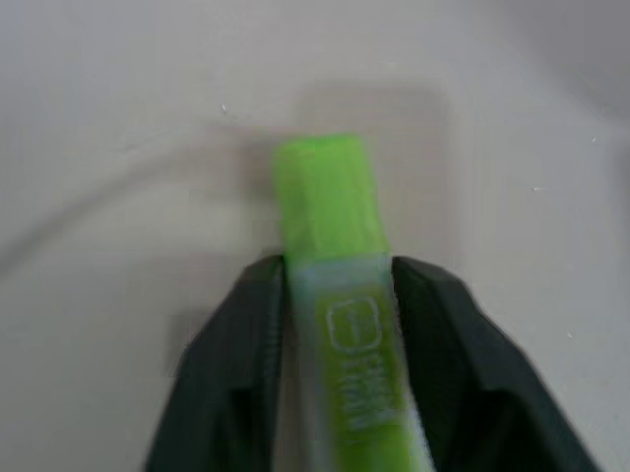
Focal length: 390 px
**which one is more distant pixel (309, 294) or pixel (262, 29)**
pixel (262, 29)

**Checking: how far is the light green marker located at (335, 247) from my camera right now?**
9.1 cm

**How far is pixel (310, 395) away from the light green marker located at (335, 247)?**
3.4 cm

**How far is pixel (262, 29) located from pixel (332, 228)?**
6.8 cm

